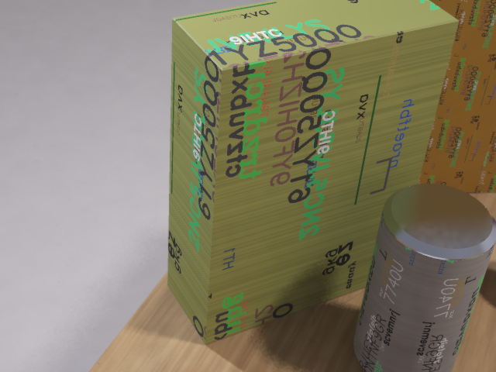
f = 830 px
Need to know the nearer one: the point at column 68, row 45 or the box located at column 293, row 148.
the box located at column 293, row 148

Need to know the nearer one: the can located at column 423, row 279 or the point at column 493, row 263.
the can located at column 423, row 279

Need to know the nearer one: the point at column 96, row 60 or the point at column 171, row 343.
the point at column 171, row 343

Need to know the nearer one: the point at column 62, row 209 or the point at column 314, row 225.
the point at column 314, row 225

